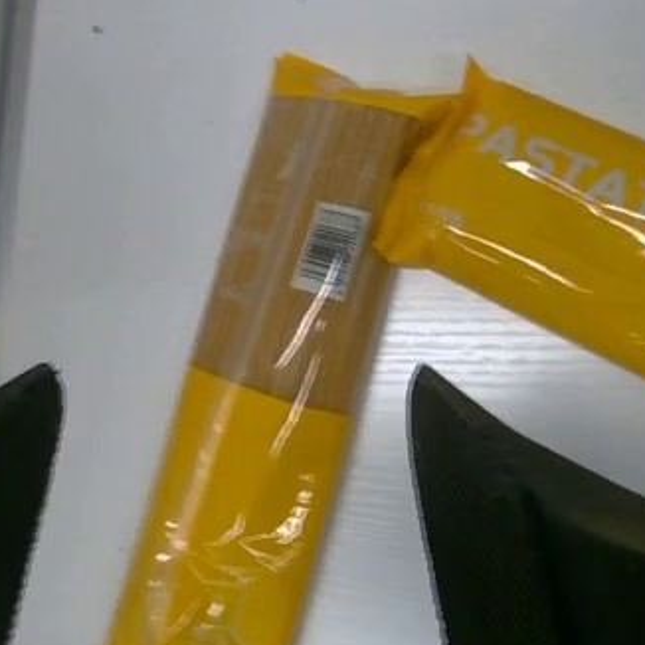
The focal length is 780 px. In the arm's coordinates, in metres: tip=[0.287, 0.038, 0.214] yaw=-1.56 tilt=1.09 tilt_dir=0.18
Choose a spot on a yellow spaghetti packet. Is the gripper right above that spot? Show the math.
Yellow spaghetti packet: pixel (272, 438)
Spot straight below the gripper: (399, 406)
Offset right in the picture ≈ -0.049 m
Offset up in the picture ≈ -0.013 m
Picture right, in the arm's axes = (cos(yaw), sin(yaw)) = (cos(-1.56), sin(-1.56)) = (0.011, -1.000)
Picture up, in the arm's axes = (-sin(yaw), cos(yaw)) = (1.000, 0.011)
Move = offset right × picture right + offset up × picture up = -0.049 × (0.011, -1.000) + (-0.013) × (1.000, 0.011) = (-0.014, 0.049) m
Goal = tip + move = (0.287, 0.038) + (-0.014, 0.049) = (0.273, 0.087) m
Length of the move = √((-0.014)² + 0.049²) = 0.051 m
Lined up (within 0.02 m)? 0.051 ≥ 0.02, so no
